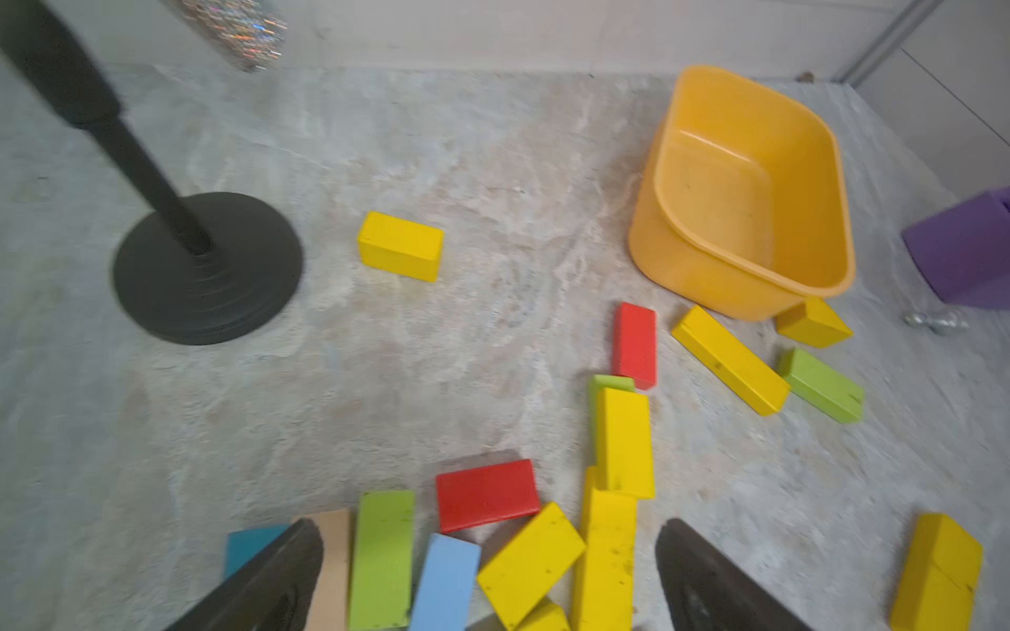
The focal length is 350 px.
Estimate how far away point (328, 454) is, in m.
0.207
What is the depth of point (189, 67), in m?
0.317
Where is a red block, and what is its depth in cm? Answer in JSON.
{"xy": [489, 494], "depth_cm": 19.9}
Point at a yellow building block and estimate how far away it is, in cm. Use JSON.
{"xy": [524, 570], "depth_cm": 18.6}
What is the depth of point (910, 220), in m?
0.397
